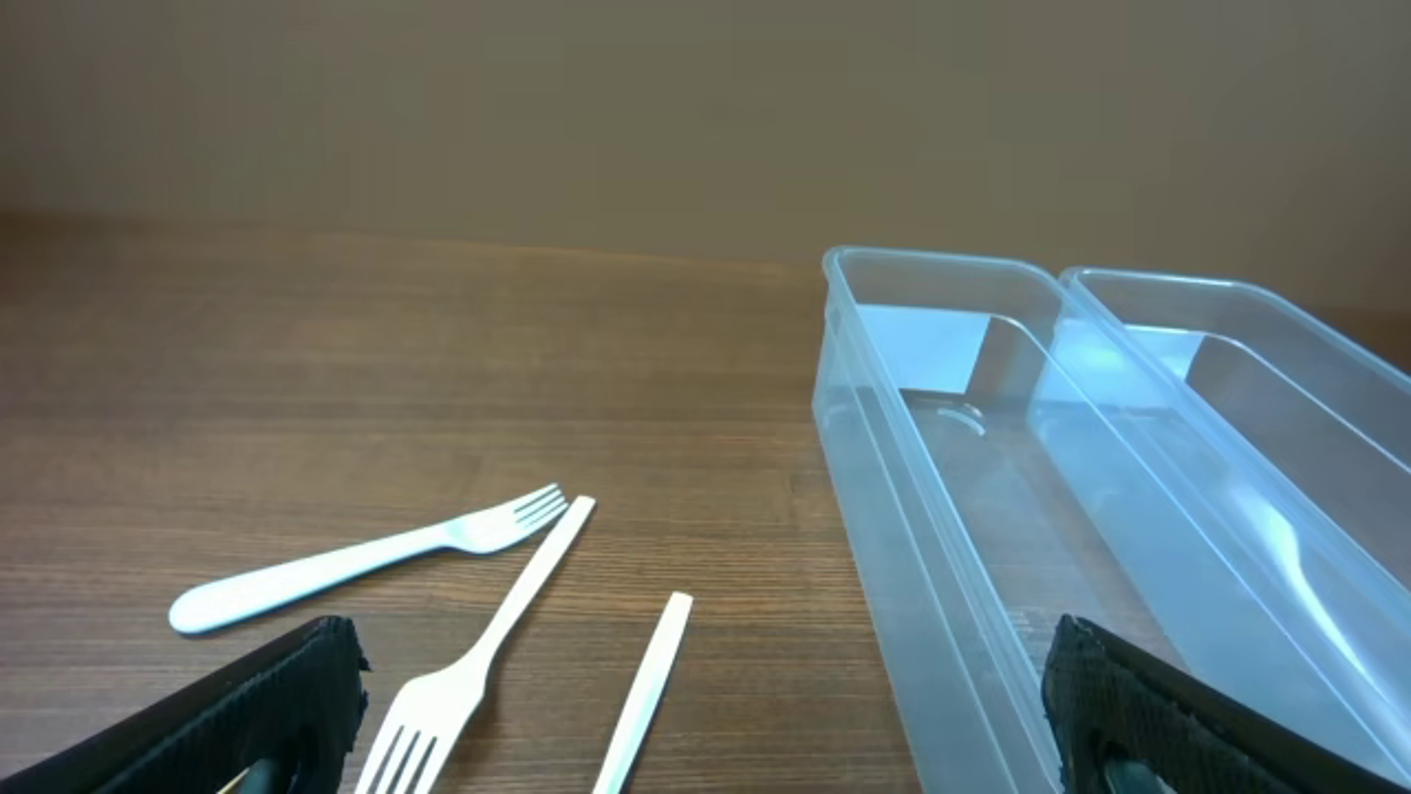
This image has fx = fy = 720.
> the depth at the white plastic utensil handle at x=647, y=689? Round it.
27 centimeters.
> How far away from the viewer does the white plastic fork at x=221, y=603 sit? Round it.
28 centimeters.
